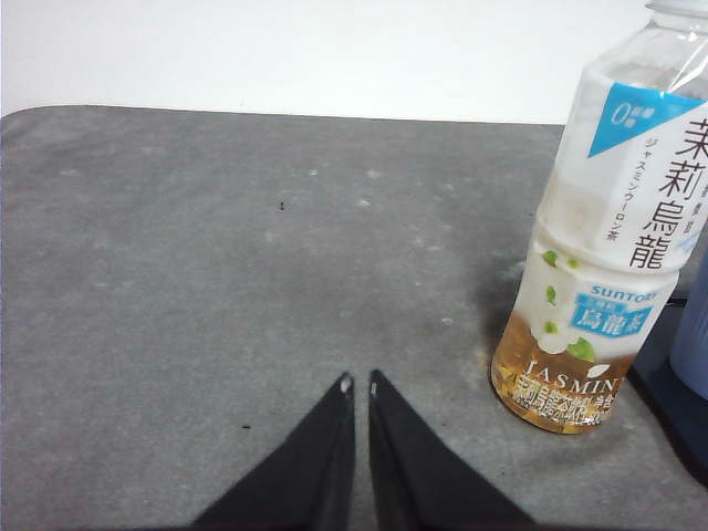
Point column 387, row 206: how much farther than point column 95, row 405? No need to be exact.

0.21 m

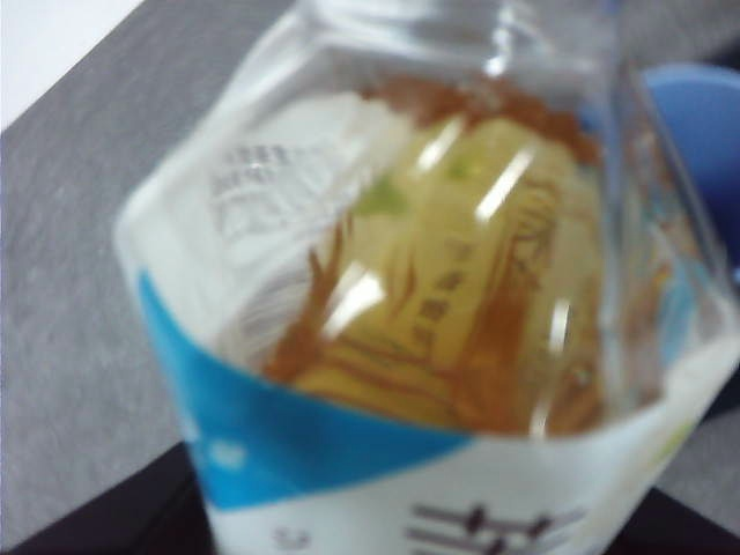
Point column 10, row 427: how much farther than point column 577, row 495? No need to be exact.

0.42 m

